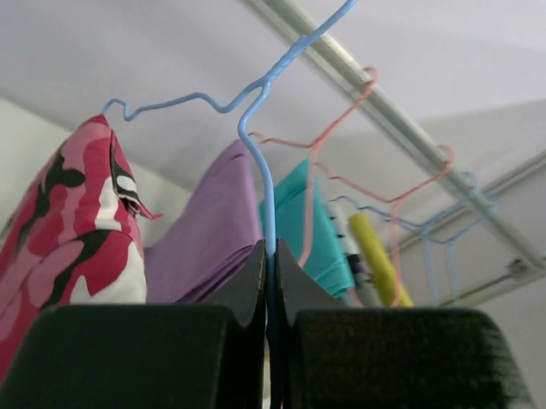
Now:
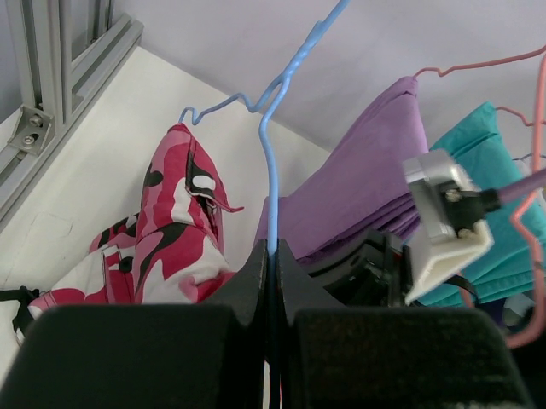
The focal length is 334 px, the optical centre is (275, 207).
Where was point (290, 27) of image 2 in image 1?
[148, 86]
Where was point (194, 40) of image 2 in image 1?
[50, 87]
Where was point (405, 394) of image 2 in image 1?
on the gripper
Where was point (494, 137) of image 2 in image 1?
[312, 185]
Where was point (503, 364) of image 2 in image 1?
on the gripper
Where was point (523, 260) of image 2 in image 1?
[326, 279]
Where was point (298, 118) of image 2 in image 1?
[161, 163]
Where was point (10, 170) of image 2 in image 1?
out of view
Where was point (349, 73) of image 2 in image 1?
[205, 127]
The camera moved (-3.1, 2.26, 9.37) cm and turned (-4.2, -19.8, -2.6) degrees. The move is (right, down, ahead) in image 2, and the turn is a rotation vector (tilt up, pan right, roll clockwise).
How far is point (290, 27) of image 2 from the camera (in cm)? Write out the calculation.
In image 1: (148, 86)
Lens distortion: small
Without the rotation = (148, 86) rotated by (4.2, 19.8, 2.6) degrees = (273, 63)
Disparity in y = 63 - 27 = 36 px
Pixels from centre = 63 - 207 = -144 px
Depth = (focal length * move down - pixels from centre * move ahead) / disparity = (334 * 2.26 - (-144) * 9.37) / 36 = (754.84 - (-1349.28)) / 36 = 2104.12 / 36 = 58.4 cm
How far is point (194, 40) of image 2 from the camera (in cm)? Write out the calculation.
In image 1: (50, 87)
Lens distortion: small
Without the rotation = (50, 87) rotated by (4.2, 19.8, 2.6) degrees = (192, 72)
Disparity in y = 72 - 40 = 32 px
Pixels from centre = 72 - 207 = -135 px
Depth = (focal length * move down - pixels from centre * move ahead) / disparity = (334 * 2.26 - (-135) * 9.37) / 32 = (754.84 - (-1264.95)) / 32 = 2019.79 / 32 = 63.1 cm
